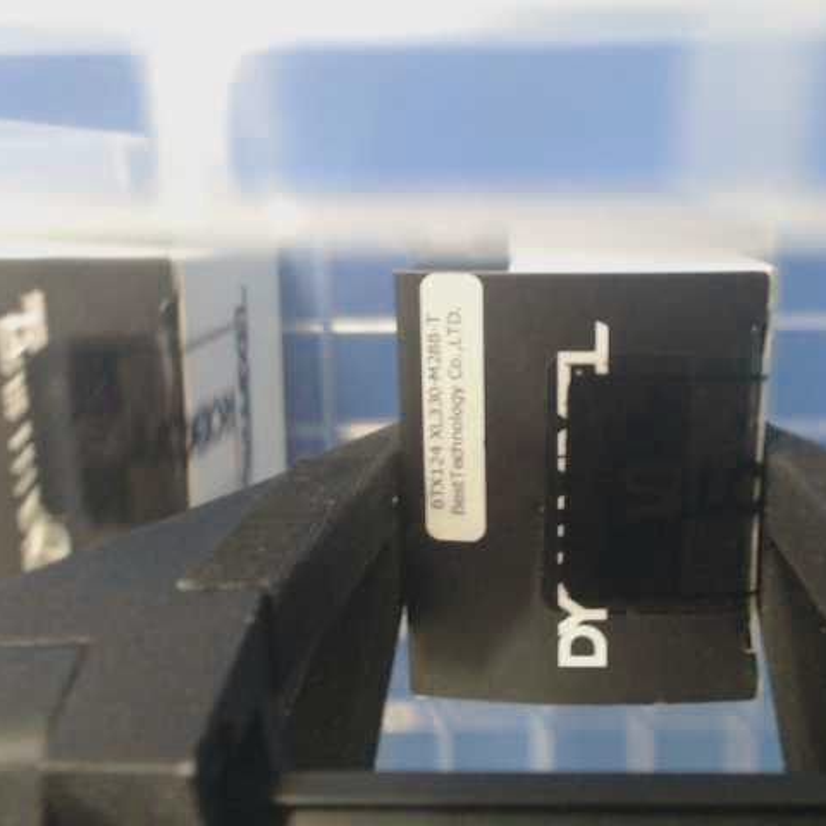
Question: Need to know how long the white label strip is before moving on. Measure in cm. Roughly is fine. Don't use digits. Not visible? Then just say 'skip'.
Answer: Three centimetres.

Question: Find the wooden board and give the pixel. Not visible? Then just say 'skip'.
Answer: skip

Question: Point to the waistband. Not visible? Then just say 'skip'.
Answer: skip

